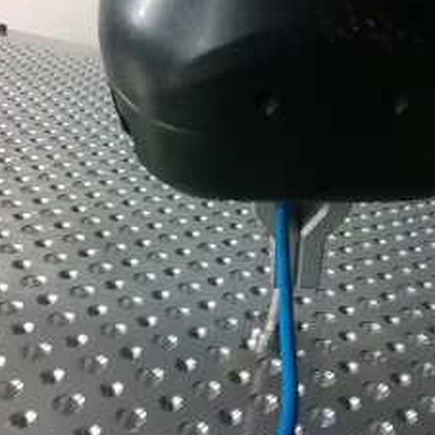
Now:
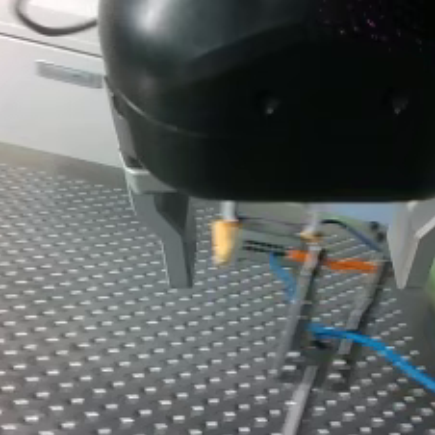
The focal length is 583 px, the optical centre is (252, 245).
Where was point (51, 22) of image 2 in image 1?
out of view
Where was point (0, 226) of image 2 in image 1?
[40, 88]
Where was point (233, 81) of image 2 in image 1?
on the gripper
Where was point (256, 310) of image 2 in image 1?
hidden
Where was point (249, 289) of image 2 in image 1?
hidden
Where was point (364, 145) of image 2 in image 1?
on the gripper
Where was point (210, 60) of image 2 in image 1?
on the gripper
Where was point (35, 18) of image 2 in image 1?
out of view
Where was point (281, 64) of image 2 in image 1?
on the gripper
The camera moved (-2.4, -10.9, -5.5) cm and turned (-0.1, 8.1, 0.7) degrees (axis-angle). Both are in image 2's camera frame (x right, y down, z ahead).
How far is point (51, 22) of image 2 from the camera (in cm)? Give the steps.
In image 1: out of view, so can't triangulate
Estimated depth ~ 104.6 cm
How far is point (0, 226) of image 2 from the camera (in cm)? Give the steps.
In image 1: (40, 88)
Lens distortion: small
Without the rotation = (40, 88) rotated by (0.1, -8.1, -0.7) degrees = (-61, 80)
Shift in y = 80 - 226 = -146 px
Pixels from centre = 80 - 245 = -165 px
Depth = (focal length * move down - pixels from centre * move ahead) / shift = (583 * (-10.9) - (-165) * (-5.5)) / (-146) = (-6354.7 - 907.5) / (-146) = -7262.2 / (-146) = 49.7 cm
